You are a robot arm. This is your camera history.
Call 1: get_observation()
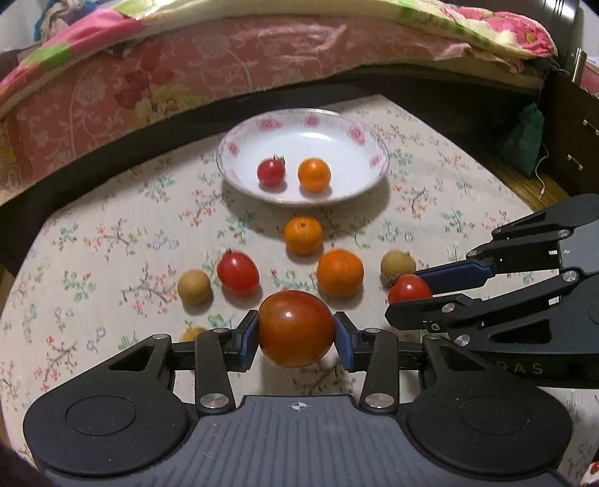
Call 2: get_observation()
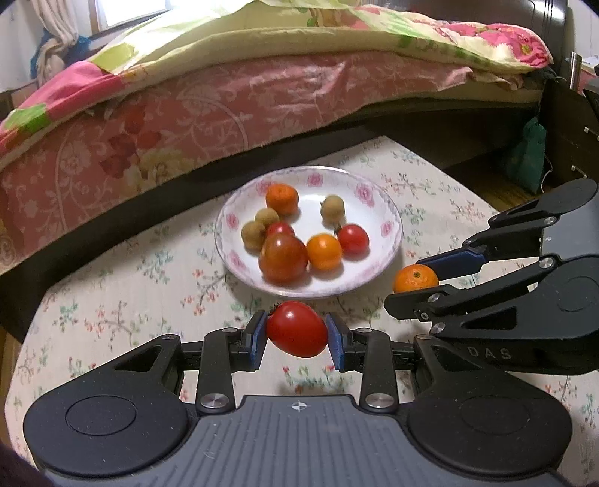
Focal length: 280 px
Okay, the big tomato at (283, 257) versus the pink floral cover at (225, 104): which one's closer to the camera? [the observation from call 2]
The big tomato
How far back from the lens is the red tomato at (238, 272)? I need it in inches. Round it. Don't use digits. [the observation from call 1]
Eight inches
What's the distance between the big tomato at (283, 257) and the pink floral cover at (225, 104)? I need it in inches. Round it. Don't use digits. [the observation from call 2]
Eight inches
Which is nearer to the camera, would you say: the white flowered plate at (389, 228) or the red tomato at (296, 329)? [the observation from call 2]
The red tomato
